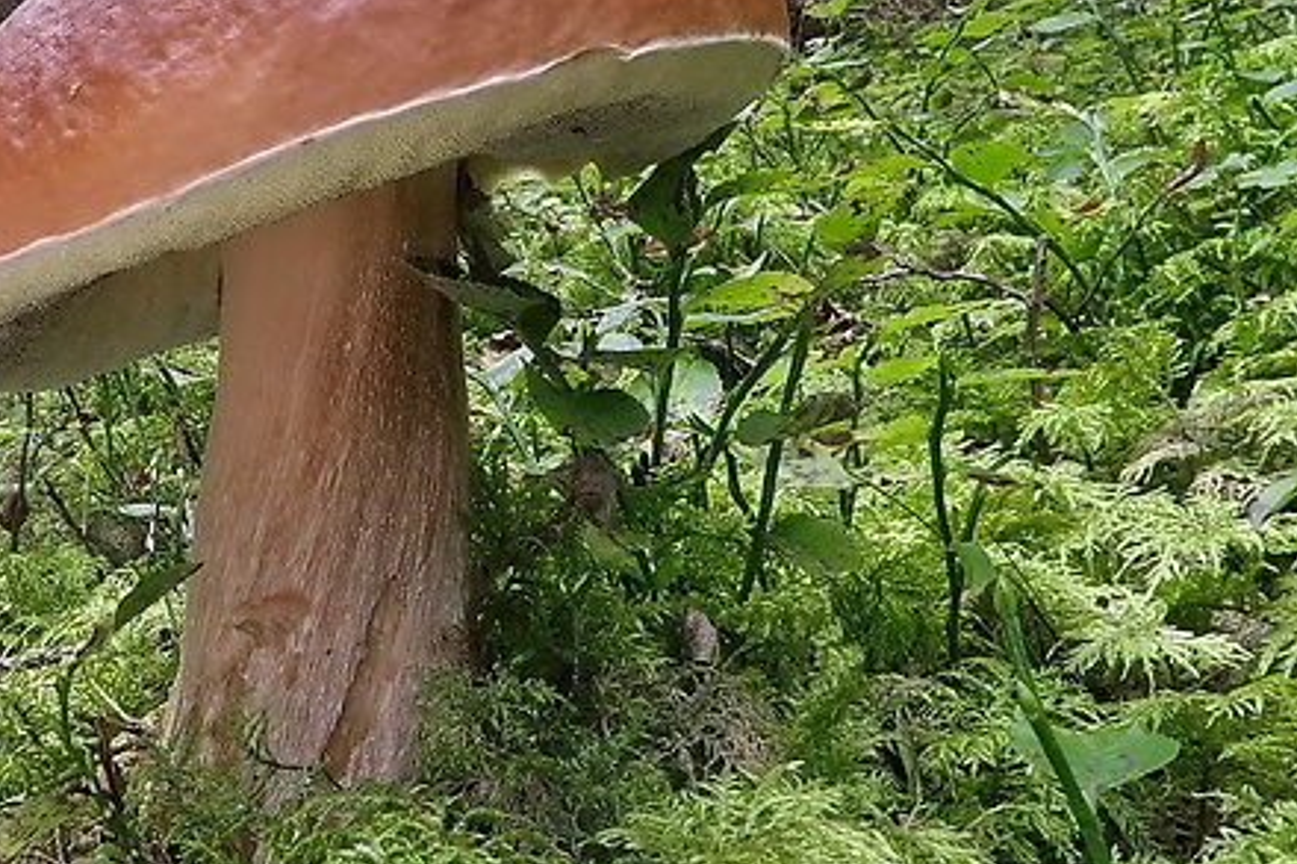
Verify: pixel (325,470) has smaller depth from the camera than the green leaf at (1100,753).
No
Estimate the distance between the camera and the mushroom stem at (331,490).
~13.2 inches
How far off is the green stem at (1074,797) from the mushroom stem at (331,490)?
~5.9 inches
